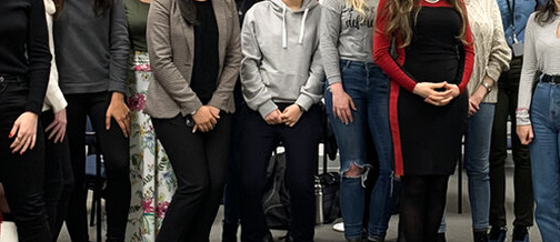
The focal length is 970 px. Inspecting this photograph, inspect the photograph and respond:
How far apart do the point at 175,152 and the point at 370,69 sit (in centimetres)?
90

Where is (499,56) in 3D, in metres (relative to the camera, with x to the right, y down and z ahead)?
(0.97, -0.29, 4.22)

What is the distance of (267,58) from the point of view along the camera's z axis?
429cm

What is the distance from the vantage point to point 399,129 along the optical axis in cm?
392

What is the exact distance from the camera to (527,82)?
3.99m

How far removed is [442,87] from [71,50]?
4.87 ft

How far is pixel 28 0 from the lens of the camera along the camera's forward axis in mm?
3559

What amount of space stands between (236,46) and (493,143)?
1348mm

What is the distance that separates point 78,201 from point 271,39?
107cm

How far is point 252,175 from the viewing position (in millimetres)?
4341

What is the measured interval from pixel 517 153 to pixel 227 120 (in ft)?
4.69

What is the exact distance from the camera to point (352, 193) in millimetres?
4352

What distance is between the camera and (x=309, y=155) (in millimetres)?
4321

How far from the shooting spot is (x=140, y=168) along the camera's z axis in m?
4.45

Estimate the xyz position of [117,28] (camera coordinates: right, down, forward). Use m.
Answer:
(-0.66, -0.38, 4.10)

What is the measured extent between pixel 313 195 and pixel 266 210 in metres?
0.99

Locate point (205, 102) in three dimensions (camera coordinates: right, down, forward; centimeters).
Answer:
(-31, -8, 413)

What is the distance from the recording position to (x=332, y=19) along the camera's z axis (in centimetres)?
428
